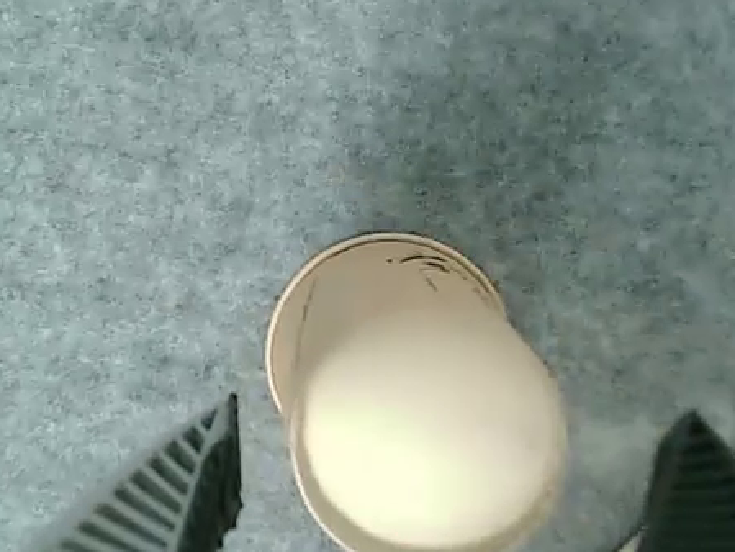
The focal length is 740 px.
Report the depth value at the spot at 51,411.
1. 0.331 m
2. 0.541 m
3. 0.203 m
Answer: 3. 0.203 m
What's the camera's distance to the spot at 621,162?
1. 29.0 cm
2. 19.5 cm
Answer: 2. 19.5 cm
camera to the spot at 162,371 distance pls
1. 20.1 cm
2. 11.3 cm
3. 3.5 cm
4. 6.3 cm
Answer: 1. 20.1 cm
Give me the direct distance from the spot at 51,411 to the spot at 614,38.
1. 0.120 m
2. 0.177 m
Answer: 2. 0.177 m
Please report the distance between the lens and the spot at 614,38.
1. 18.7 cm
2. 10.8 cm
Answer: 1. 18.7 cm
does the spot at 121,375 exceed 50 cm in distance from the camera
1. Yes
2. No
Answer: 2. No
